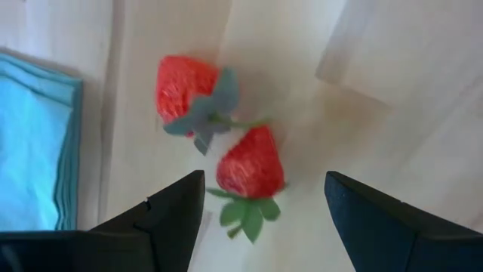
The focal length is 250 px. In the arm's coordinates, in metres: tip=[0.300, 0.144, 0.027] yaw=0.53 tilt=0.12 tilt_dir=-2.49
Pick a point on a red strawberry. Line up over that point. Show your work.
Red strawberry: at (250, 168)
Spot straight below the gripper: (266, 179)
Offset right in the picture ≈ -0.007 m
Offset up in the picture ≈ 0.005 m
Picture right, in the arm's axes = (cos(yaw), sin(yaw)) = (cos(0.53), sin(0.53)) = (0.863, 0.506)
Picture up, in the arm's axes = (-sin(yaw), cos(yaw)) = (-0.506, 0.863)
Move = offset right * picture right + offset up * picture up = -0.007 * (0.863, 0.506) + 0.005 * (-0.506, 0.863) = (-0.009, 0.001) m
Target = tip + move = (0.300, 0.144) + (-0.009, 0.001) = (0.291, 0.145) m
Distance to move = sqrt((-0.009)^2 + 0.001^2) = 0.009 m
Lined up before the move (within 0.02 m)? 0.009 < 0.02, so yes
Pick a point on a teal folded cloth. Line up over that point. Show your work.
Teal folded cloth: at (38, 143)
Spot straight below the gripper: (266, 179)
Offset right in the picture ≈ -0.123 m
Offset up in the picture ≈ 0.010 m
Picture right, in the arm's axes = (cos(yaw), sin(yaw)) = (cos(0.53), sin(0.53)) = (0.863, 0.506)
Picture up, in the arm's axes = (-sin(yaw), cos(yaw)) = (-0.506, 0.863)
Move = offset right * picture right + offset up * picture up = -0.123 * (0.863, 0.506) + 0.010 * (-0.506, 0.863) = (-0.111, -0.054) m
Target = tip + move = (0.300, 0.144) + (-0.111, -0.054) = (0.189, 0.090) m
Distance to move = sqrt((-0.111)^2 + (-0.054)^2) = 0.123 m
Lined up before the move (within 0.02 m)? 0.123 >= 0.02, so no
